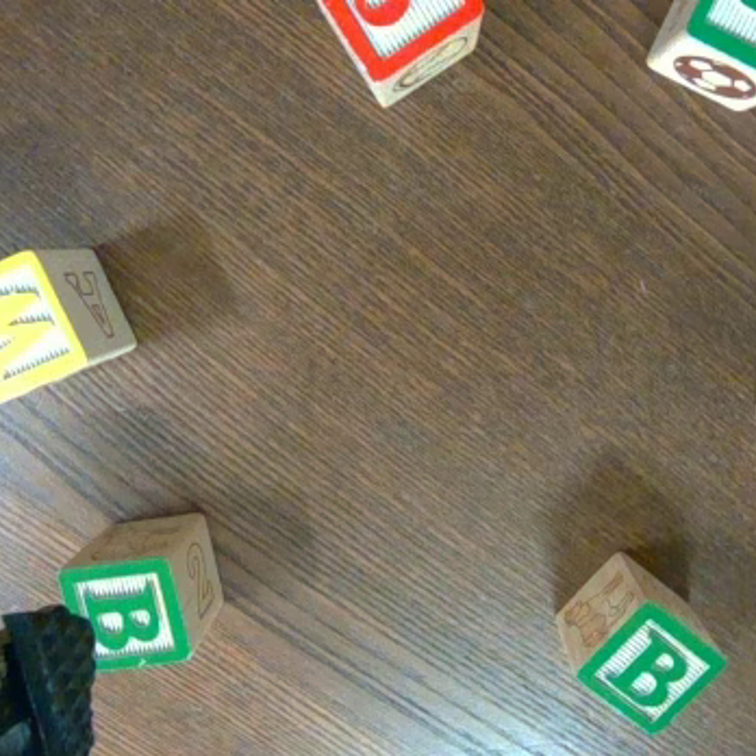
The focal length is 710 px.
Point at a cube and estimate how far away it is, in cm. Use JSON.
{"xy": [31, 318], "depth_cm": 16.8}
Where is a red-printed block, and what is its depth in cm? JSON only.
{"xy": [407, 35], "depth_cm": 15.5}
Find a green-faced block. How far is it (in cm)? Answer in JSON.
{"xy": [648, 661], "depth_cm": 18.6}
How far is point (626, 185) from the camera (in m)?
0.191
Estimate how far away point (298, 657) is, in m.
0.219
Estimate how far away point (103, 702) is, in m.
0.092
